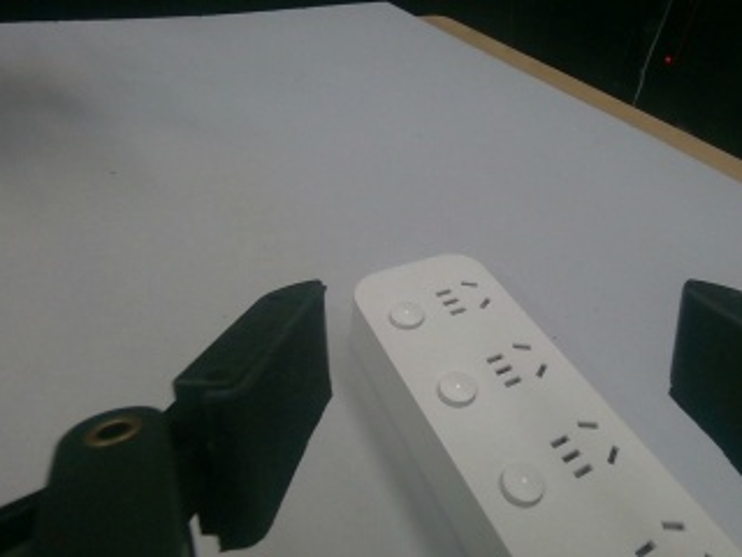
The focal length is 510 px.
- the round white button at (520, 481) width, estimated: 0.5 inches
- the round white button at (520, 481)–the power strip at (550, 483) distance: 0.4 inches
- camera depth of the power strip at (550, 483): 6.6 inches
